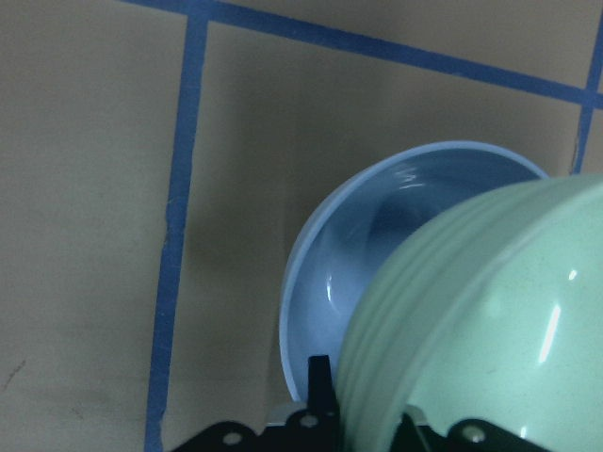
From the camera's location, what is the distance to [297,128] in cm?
23.0

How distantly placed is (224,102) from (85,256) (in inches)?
4.06

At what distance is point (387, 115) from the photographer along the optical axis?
9.53 inches

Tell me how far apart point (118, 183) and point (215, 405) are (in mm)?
132

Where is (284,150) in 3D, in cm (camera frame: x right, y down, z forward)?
(-1.1, -4.1, 23.0)

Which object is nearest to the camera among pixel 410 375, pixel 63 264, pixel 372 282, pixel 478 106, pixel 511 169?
pixel 410 375

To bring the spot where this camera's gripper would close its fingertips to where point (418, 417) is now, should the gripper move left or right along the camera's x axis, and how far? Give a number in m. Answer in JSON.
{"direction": "right", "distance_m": 0.018}

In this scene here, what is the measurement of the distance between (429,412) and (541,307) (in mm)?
57

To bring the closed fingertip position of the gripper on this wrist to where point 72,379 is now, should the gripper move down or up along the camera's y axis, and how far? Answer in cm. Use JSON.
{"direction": "down", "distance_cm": 2.0}

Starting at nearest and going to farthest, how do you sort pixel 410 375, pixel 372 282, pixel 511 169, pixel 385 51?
pixel 410 375
pixel 372 282
pixel 511 169
pixel 385 51

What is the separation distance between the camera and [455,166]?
0.200m

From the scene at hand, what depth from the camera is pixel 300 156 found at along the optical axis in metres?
0.233

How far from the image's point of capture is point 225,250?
0.232 m

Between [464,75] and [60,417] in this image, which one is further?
[464,75]

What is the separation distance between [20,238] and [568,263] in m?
0.234

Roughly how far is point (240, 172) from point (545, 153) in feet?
0.628

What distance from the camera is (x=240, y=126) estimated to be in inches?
8.78

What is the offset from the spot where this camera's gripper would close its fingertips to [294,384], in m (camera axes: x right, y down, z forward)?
(-0.016, 0.005, 0.013)

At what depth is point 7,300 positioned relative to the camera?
8.25 inches

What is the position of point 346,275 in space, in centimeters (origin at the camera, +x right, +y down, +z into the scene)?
(2.3, 2.6, 23.9)

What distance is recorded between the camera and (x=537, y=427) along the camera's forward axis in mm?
171

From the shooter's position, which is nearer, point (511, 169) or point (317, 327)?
point (511, 169)

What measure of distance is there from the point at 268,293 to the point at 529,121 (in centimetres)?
18.9

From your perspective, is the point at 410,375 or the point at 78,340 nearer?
the point at 410,375

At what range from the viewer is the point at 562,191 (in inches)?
4.42

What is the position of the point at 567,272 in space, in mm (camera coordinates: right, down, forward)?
(95, 16, 157)

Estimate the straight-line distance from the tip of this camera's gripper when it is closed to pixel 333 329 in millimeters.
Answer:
78
